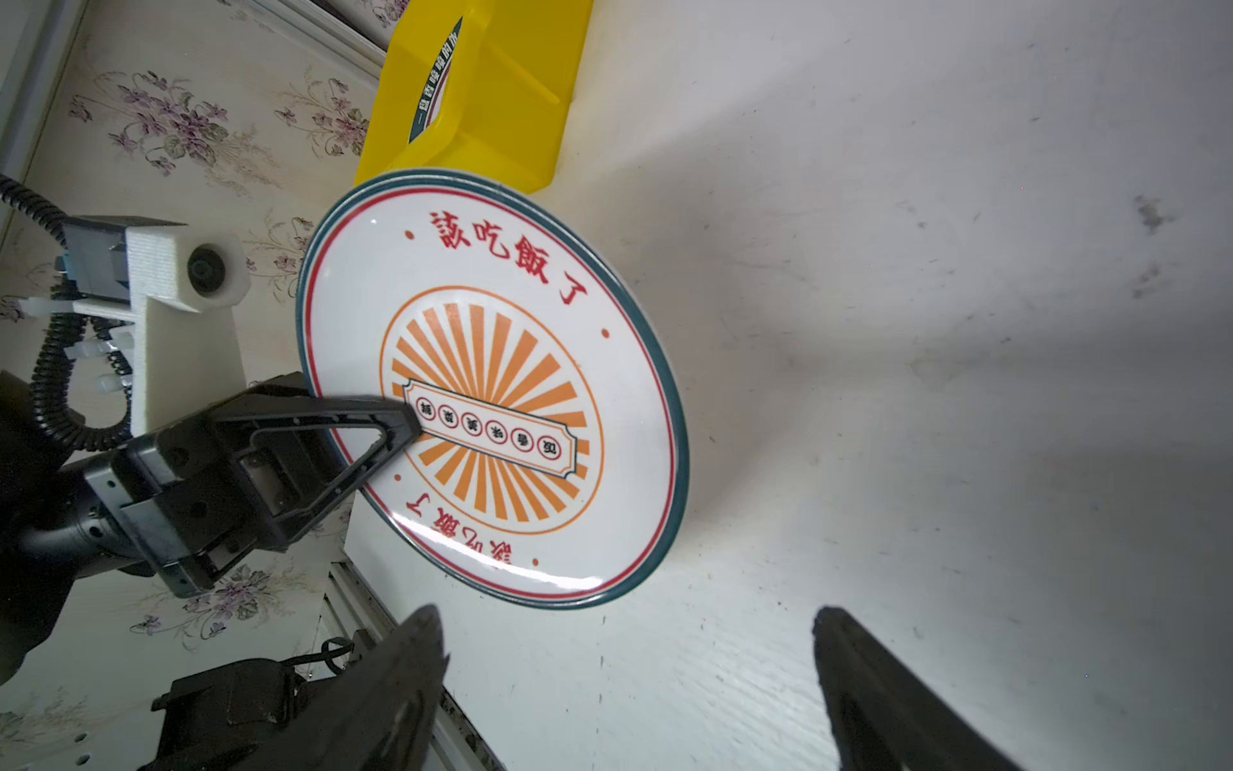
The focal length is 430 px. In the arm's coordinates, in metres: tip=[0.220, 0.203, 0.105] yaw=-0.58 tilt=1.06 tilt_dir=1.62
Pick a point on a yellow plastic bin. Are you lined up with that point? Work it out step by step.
Yellow plastic bin: pixel (481, 62)
Where the gripper would land if it went straight down: (815, 588)
Offset right in the picture ≈ -0.159 m
Offset up in the picture ≈ 0.321 m
Picture right, in the arm's axes = (cos(yaw), sin(yaw)) = (cos(-0.58), sin(-0.58)) = (0.836, -0.548)
Picture up, in the arm's axes = (-sin(yaw), cos(yaw)) = (0.548, 0.836)
Move = offset right × picture right + offset up × picture up = -0.159 × (0.836, -0.548) + 0.321 × (0.548, 0.836) = (0.043, 0.355) m
New position = tip + move = (0.220, 0.203) + (0.043, 0.355) = (0.263, 0.558) m
Distance to move = √(0.043² + 0.355²) = 0.358 m
Lined up (within 0.02 m)? 0.358 ≥ 0.02, so no
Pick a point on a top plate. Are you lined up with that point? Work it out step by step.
Top plate: pixel (464, 311)
Where the gripper would land if it went straight down: (815, 588)
Offset right in the picture ≈ -0.076 m
Offset up in the picture ≈ 0.095 m
Picture right, in the arm's axes = (cos(yaw), sin(yaw)) = (cos(-0.58), sin(-0.58)) = (0.836, -0.548)
Picture up, in the arm's axes = (-sin(yaw), cos(yaw)) = (0.548, 0.836)
Move = offset right × picture right + offset up × picture up = -0.076 × (0.836, -0.548) + 0.095 × (0.548, 0.836) = (-0.011, 0.121) m
New position = tip + move = (0.220, 0.203) + (-0.011, 0.121) = (0.209, 0.324) m
Distance to move = √((-0.011)² + 0.121²) = 0.121 m
Lined up (within 0.02 m)? 0.121 ≥ 0.02, so no
